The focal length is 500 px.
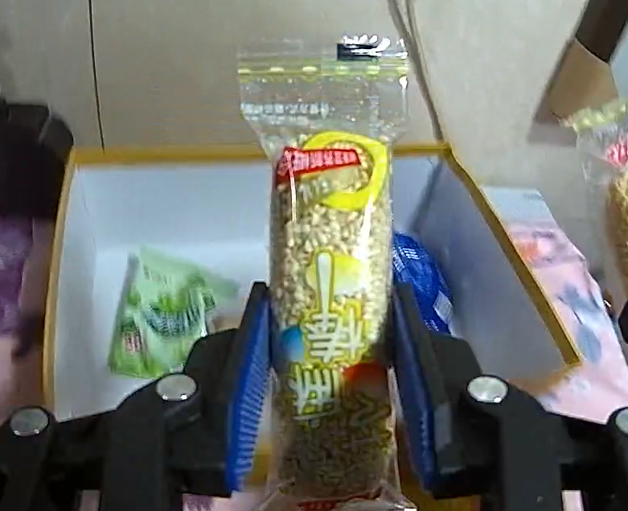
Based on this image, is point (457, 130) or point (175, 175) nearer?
point (175, 175)

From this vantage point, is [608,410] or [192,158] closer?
[192,158]

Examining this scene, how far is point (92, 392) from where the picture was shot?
1.064ft

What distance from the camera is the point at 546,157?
1.847 ft

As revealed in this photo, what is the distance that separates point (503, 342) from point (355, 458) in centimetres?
30.1

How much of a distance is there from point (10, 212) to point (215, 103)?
236 mm

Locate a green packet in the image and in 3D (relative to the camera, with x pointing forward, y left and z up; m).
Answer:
(165,319), at (0.371, 0.115, -0.052)

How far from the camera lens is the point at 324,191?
0.111 meters

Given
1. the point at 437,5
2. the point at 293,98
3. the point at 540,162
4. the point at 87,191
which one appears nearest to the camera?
the point at 293,98

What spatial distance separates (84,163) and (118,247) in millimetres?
102

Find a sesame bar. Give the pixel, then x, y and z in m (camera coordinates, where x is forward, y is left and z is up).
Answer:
(330, 302), at (0.108, -0.003, -0.010)

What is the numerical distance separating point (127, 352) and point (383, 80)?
0.314 m

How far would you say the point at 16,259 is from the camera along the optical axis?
0.399m

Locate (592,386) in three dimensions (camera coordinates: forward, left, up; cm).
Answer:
(41.3, -26.3, -13.7)

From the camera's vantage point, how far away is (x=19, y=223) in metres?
0.425

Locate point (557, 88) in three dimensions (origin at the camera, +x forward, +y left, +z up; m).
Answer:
(0.459, -0.261, 0.170)

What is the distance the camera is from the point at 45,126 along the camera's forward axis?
1.208ft

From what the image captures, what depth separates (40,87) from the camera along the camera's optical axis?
0.410 meters

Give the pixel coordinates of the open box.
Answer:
(68, 238)

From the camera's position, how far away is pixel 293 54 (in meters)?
0.114
